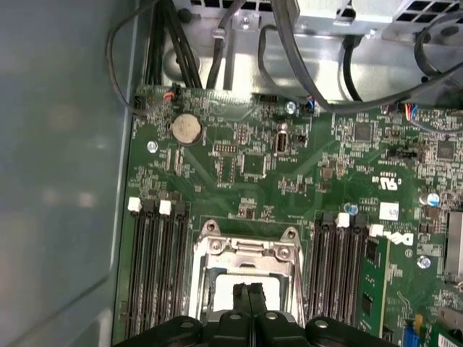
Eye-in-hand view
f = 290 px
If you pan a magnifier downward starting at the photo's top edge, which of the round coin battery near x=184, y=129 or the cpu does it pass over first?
the round coin battery
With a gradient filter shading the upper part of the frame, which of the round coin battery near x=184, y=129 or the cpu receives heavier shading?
the round coin battery
